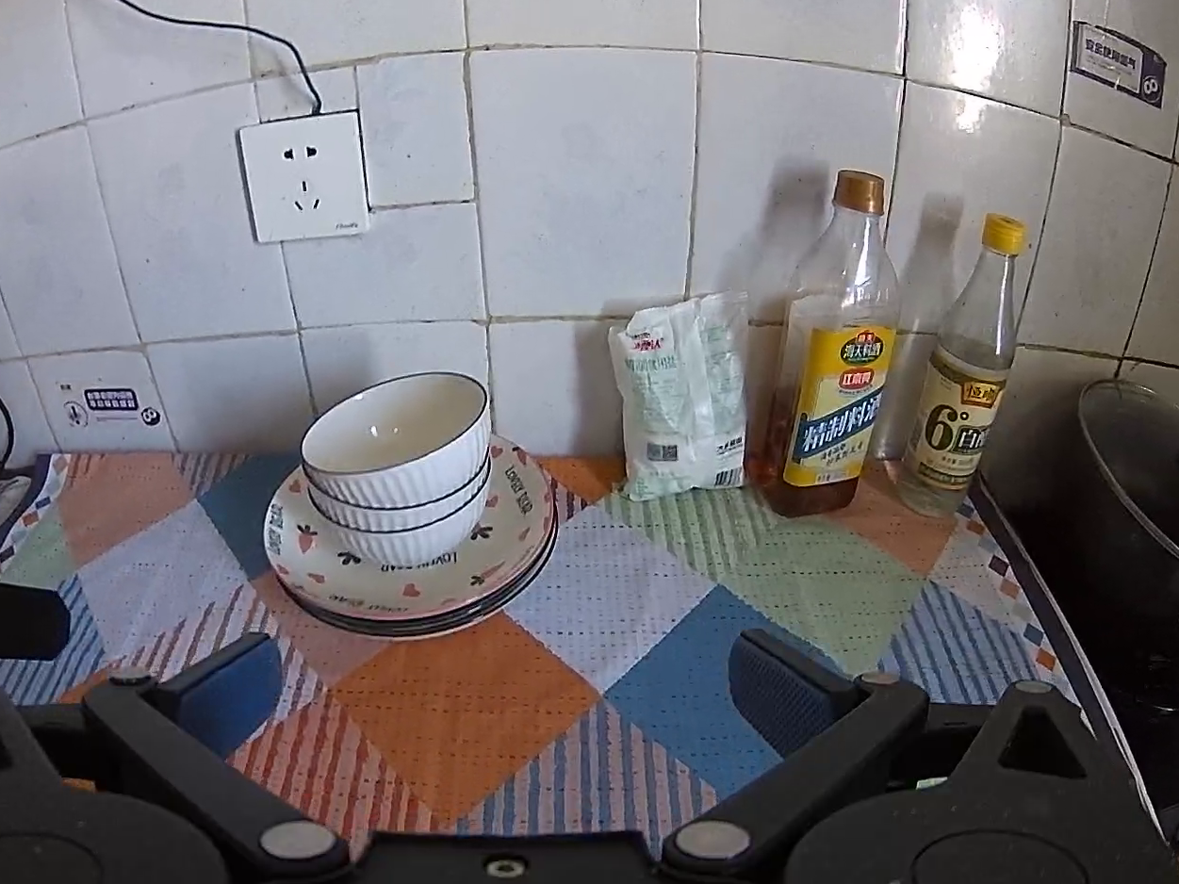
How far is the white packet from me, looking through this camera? 49.7 centimeters
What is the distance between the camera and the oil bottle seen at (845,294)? 42.1 centimeters
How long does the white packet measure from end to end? 14.1 centimeters
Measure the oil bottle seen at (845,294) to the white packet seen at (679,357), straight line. 13.3 centimeters
